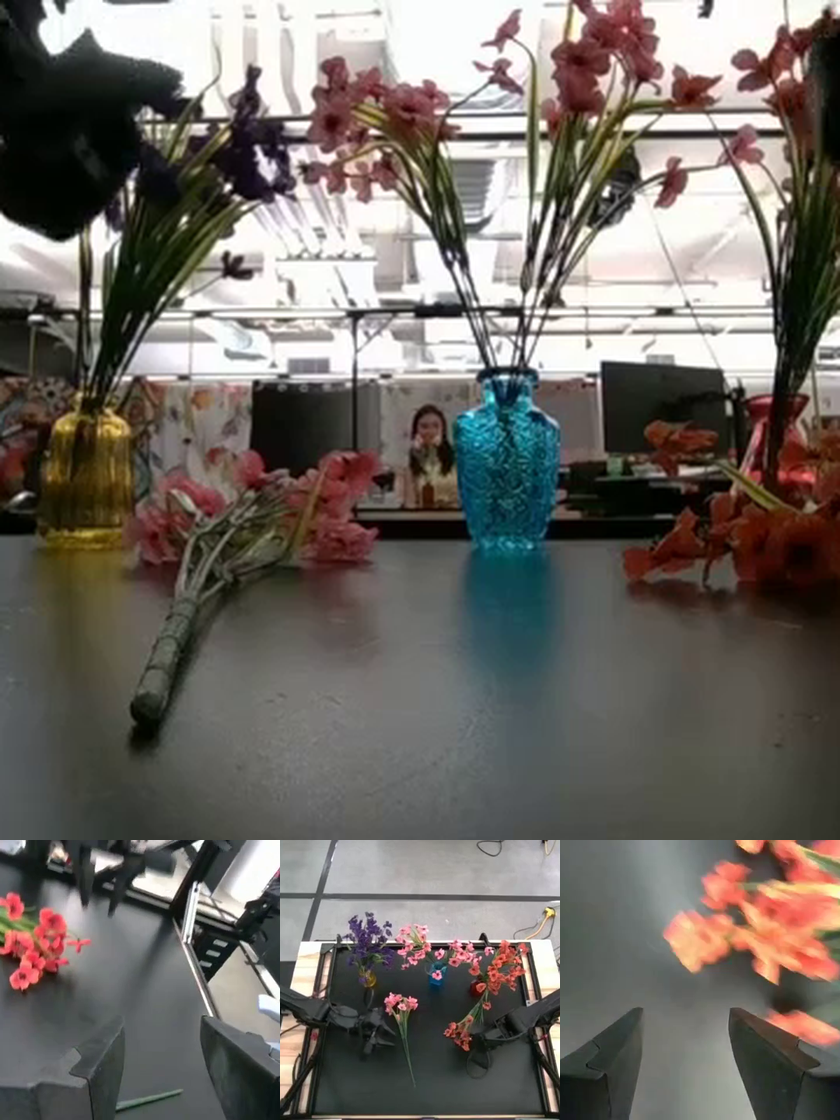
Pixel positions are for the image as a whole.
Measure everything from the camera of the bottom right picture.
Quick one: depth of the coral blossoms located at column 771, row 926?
The camera is 15.7 centimetres from the coral blossoms located at column 771, row 926.
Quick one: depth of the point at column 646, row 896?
The camera is 18.5 centimetres from the point at column 646, row 896.
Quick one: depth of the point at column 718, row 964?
The camera is 18.2 centimetres from the point at column 718, row 964.
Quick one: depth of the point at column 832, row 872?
The camera is 14.9 centimetres from the point at column 832, row 872.
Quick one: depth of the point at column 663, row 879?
The camera is 18.2 centimetres from the point at column 663, row 879.
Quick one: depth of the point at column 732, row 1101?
The camera is 19.1 centimetres from the point at column 732, row 1101.
